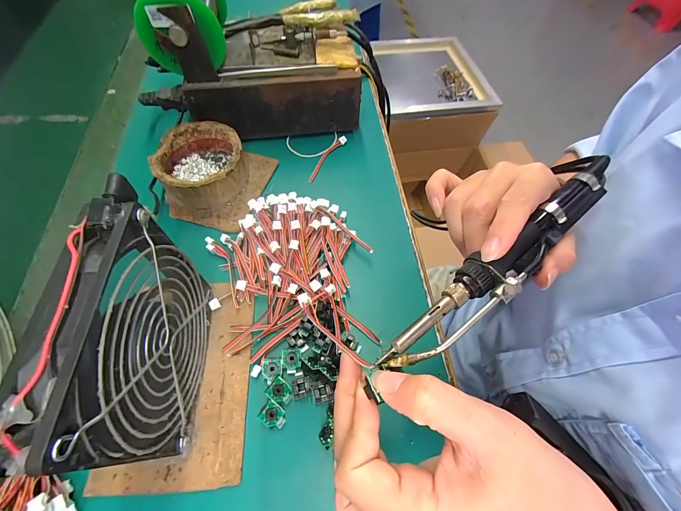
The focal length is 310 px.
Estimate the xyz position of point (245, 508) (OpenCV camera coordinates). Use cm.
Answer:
(-6.0, 16.0, 19.5)

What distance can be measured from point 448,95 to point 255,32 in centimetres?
92.2

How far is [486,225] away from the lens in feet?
0.628

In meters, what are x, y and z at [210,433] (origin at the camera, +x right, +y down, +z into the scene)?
(-0.090, 0.123, 0.213)

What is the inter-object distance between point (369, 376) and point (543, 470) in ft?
0.258

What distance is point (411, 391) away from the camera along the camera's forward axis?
0.132m

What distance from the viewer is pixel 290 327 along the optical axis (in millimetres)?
245

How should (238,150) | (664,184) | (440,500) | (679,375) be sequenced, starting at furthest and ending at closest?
(238,150)
(664,184)
(679,375)
(440,500)

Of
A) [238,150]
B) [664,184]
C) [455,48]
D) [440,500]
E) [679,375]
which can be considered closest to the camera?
[440,500]

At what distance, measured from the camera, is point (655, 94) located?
0.853 ft

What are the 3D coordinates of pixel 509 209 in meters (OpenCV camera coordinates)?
(0.097, -0.026, 0.177)

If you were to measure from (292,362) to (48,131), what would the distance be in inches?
16.01

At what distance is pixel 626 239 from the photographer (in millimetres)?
196

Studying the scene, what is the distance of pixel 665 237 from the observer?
0.171m

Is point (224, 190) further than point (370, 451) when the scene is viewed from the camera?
Yes

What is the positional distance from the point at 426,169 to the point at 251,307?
105.7 centimetres

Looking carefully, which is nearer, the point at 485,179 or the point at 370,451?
the point at 370,451

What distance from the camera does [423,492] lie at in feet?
0.394

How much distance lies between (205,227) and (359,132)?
0.683 feet

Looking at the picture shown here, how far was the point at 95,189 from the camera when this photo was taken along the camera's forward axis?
0.331m

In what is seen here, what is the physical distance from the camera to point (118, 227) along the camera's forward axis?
0.152 metres

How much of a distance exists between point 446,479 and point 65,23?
72.0 centimetres

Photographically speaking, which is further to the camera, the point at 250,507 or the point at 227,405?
the point at 227,405
